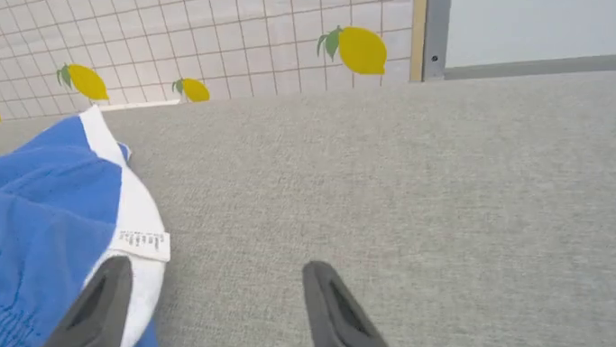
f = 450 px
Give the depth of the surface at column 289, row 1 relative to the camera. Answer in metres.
0.811 m.
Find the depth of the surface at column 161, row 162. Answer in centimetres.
30.0 cm.
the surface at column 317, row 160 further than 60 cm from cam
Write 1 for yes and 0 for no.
0
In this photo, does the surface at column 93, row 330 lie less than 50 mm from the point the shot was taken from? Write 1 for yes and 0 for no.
0
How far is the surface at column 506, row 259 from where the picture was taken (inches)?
8.0 in.
